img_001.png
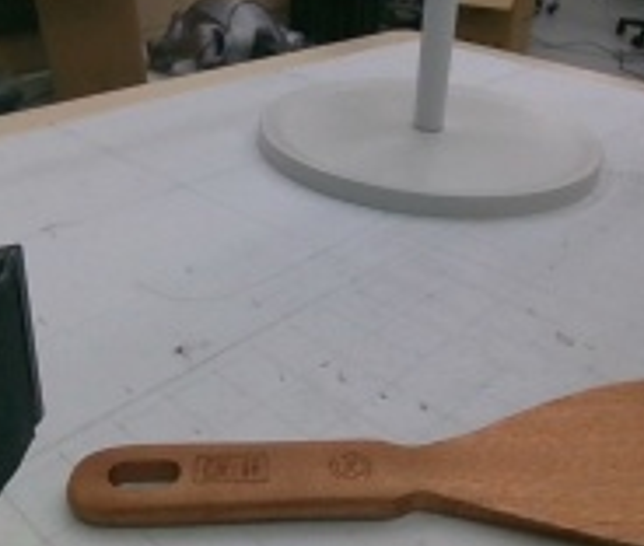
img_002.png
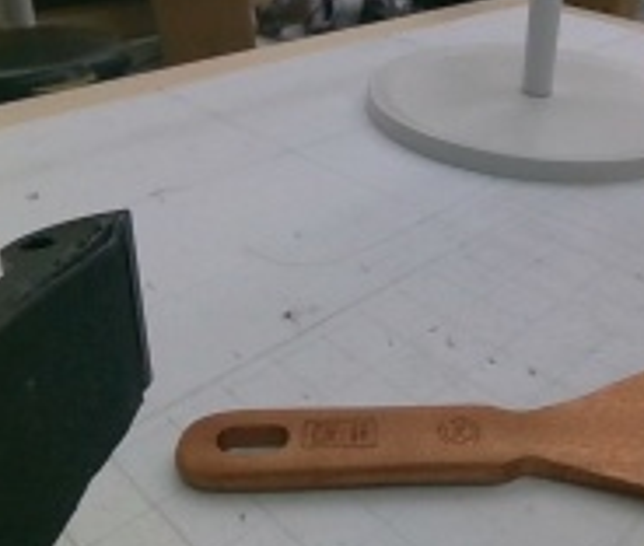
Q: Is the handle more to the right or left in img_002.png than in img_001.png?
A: right
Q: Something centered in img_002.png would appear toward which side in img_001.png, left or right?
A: left
